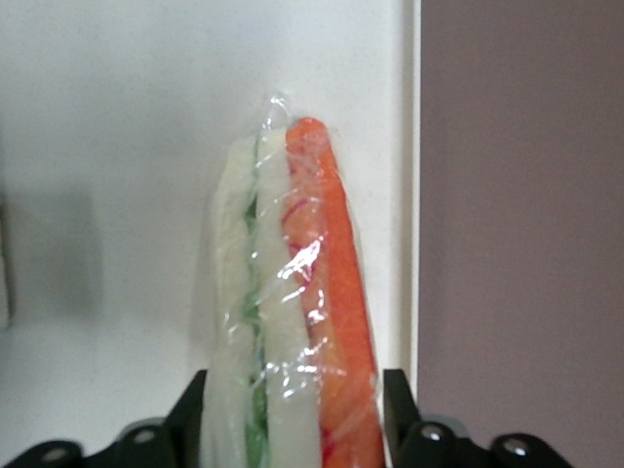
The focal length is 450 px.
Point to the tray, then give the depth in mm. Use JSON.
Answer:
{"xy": [128, 124], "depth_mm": 190}

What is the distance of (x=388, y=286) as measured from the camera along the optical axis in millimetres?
210

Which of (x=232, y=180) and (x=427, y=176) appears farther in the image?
(x=427, y=176)

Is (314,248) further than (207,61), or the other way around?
(207,61)

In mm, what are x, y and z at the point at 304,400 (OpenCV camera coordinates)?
(-2, 46, 125)

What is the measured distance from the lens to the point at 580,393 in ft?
0.76

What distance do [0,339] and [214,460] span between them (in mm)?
121

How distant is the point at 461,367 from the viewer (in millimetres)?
220

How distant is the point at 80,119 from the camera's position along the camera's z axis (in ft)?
0.61

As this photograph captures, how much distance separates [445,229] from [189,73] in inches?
5.33

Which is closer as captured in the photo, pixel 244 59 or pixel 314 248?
pixel 314 248

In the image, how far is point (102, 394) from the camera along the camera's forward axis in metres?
0.19

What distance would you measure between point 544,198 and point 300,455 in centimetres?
17.7

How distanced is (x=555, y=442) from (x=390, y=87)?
0.20 metres

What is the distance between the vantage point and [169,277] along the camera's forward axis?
0.19 m

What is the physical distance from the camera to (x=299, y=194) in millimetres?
154

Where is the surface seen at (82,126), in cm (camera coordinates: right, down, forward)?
(-9.3, -4.4, 18.7)

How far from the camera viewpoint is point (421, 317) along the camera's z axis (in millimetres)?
215

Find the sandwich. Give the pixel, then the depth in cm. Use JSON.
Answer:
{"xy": [292, 336], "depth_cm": 13.2}
